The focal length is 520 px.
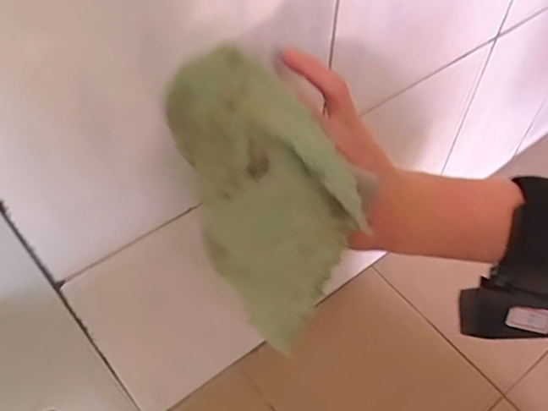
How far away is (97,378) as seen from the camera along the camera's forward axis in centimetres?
40.3

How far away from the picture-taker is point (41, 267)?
279 mm

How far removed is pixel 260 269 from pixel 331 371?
31.7 centimetres

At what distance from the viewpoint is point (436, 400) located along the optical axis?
552mm

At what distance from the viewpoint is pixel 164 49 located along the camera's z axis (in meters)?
0.234

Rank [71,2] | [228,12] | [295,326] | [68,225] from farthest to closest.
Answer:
[295,326] > [68,225] > [228,12] > [71,2]

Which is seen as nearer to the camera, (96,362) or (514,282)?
(514,282)

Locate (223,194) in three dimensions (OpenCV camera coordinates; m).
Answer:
(-0.026, -0.006, 0.272)

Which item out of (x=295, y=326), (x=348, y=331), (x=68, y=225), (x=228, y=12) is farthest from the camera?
(x=348, y=331)

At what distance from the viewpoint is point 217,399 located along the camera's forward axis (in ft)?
1.775

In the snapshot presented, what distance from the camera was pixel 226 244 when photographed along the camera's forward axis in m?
0.292

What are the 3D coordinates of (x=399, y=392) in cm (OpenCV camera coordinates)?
(13.5, 20.2, 55.8)

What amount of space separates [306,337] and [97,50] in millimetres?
441

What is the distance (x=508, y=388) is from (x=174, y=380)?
351 millimetres

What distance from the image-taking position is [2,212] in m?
0.239

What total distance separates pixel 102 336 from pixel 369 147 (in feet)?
0.748

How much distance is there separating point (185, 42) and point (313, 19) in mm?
81

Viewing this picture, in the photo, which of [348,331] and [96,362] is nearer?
[96,362]

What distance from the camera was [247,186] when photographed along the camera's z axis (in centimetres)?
26.7

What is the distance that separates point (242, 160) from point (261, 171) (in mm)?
11

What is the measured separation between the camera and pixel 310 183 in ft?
0.882

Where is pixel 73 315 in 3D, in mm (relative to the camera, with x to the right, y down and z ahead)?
(-127, 69, 326)

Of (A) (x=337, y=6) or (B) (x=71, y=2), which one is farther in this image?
(A) (x=337, y=6)
